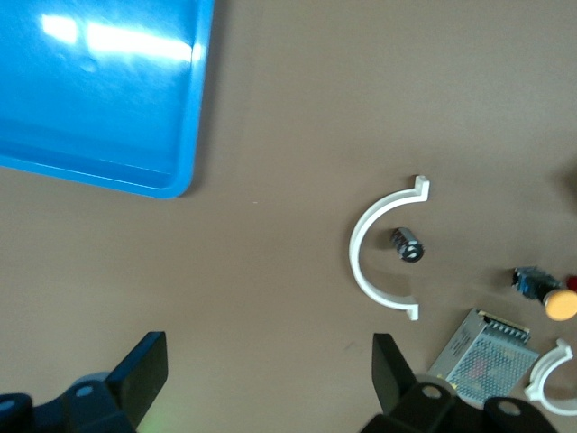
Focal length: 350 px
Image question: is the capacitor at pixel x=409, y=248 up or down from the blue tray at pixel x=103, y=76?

down

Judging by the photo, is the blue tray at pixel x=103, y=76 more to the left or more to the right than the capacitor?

left

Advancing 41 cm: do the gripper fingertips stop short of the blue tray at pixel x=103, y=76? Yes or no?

No.

